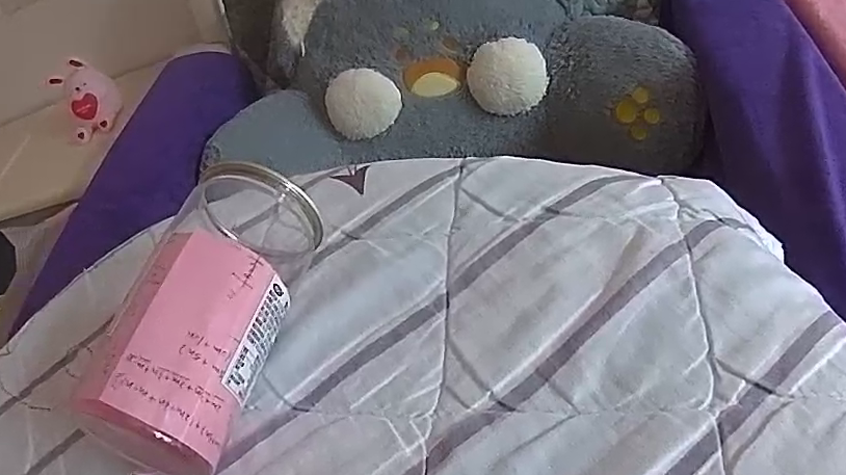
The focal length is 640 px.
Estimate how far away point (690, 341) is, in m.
0.23
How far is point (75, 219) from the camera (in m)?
0.72
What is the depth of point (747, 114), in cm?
50.0
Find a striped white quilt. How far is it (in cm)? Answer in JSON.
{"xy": [507, 339], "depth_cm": 25.9}
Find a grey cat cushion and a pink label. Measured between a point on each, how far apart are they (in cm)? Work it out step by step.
Grey cat cushion: pixel (455, 44), depth ≈ 70.5 cm
Pink label: pixel (195, 330), depth ≈ 24.4 cm
Gap across the image ≈ 35.8 cm
Depth gap = 70.5 - 24.4 = 46.1 cm
Total distance = sqrt(gap across the image^2 + depth gap^2) = sqrt(35.8^2 + 46.1^2) = 58.4 cm
